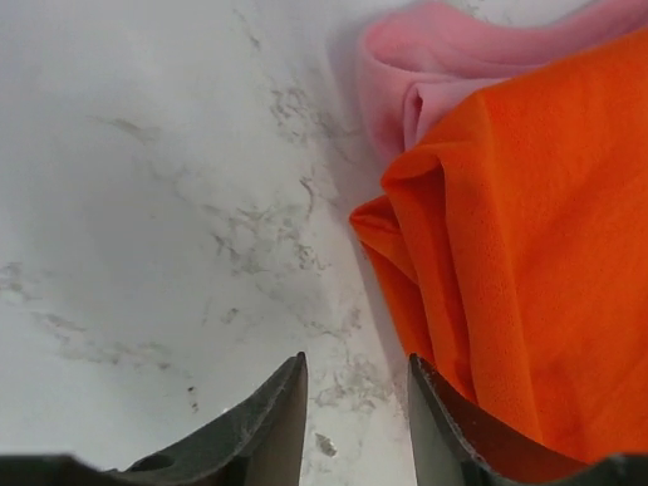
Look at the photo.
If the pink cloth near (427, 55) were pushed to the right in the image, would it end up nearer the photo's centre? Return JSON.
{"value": "no"}

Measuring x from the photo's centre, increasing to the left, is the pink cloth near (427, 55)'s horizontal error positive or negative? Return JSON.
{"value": "negative"}

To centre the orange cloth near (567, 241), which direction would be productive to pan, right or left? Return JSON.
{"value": "right"}

